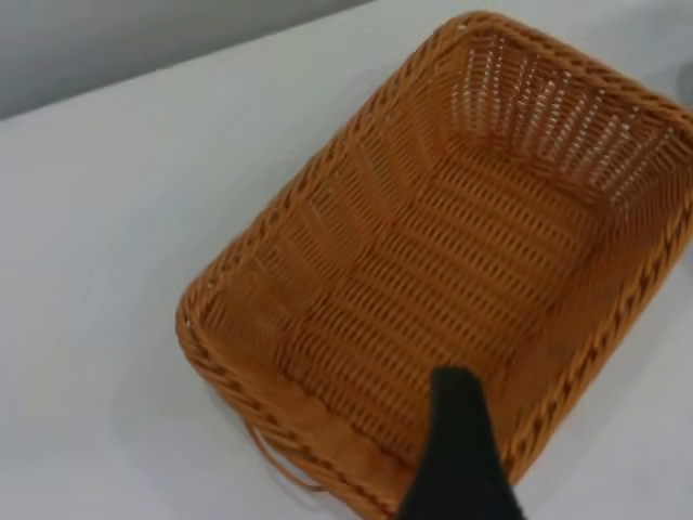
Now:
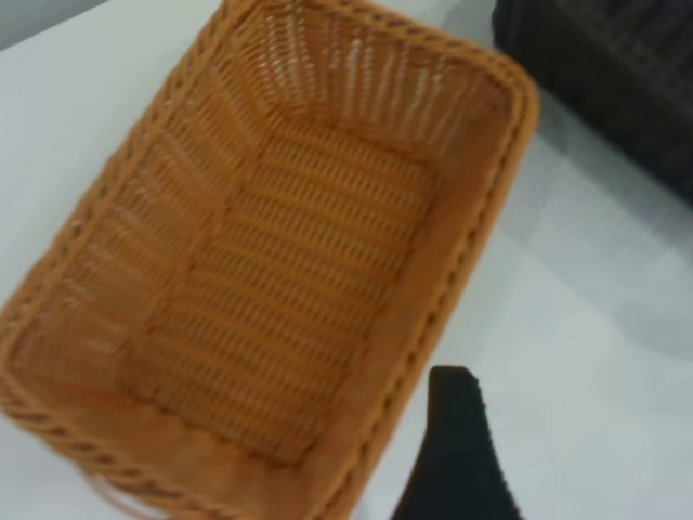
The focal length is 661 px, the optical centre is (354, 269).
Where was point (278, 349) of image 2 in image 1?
[423, 358]
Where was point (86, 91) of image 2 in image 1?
[286, 97]
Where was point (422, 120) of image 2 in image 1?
[600, 166]
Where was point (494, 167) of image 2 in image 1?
[676, 220]
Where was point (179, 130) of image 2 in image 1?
[373, 142]
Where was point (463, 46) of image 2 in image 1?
[660, 100]
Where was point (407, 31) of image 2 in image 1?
[605, 80]
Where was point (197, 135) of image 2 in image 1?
[385, 149]
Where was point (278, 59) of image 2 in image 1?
[469, 90]
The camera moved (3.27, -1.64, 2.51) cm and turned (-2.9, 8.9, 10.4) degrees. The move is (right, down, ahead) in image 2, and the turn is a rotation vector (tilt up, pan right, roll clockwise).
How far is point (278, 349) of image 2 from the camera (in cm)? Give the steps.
In image 1: (423, 358)
Lens distortion: small
With the camera's turn undone = (423, 358) rotated by (2.9, -8.9, -10.4) degrees = (332, 319)
Shift in x = 332 − 278 = 54 px
Pixels from centre = 332 − 354 = -22 px
Depth = (focal length × move right − pixels from centre × move ahead) ÷ shift = (661 × 3.27 − (-22) × 2.51) ÷ 54 = (2161.47 − (-55.22)) ÷ 54 = 2216.69 ÷ 54 = 41.0 cm
